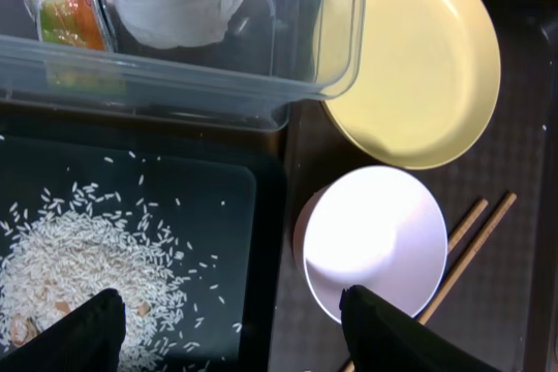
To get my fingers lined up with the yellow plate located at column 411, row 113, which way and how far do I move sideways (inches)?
Roughly 6.5 inches right for the yellow plate located at column 411, row 113.
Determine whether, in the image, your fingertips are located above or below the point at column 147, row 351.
The fingertips appear above the point at column 147, row 351 in the image.
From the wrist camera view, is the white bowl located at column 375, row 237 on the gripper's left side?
no
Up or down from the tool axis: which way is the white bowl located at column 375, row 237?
In the gripper's frame, the vertical direction toward the white bowl located at column 375, row 237 is down.
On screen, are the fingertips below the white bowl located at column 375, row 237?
Yes.
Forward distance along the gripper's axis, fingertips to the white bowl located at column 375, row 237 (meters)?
Approximately 0.168 meters.
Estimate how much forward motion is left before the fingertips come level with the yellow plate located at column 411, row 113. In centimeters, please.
Close to 23.0 centimeters.
